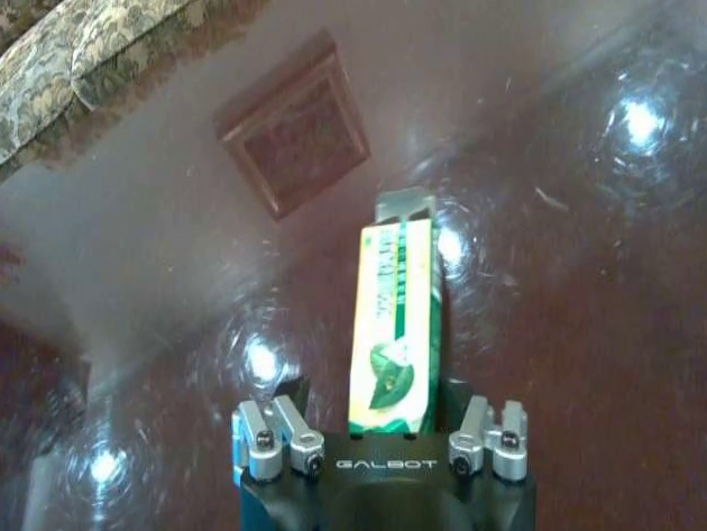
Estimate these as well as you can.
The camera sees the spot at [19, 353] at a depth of 441 millimeters.
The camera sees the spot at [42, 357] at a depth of 421 millimeters.
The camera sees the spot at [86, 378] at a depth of 381 millimeters.
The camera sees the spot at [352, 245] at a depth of 324 millimeters.
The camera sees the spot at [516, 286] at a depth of 258 millimeters.
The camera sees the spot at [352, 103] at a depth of 404 millimeters.
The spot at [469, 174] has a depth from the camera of 311 millimeters.
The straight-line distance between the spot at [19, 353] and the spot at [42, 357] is 48 millimeters.
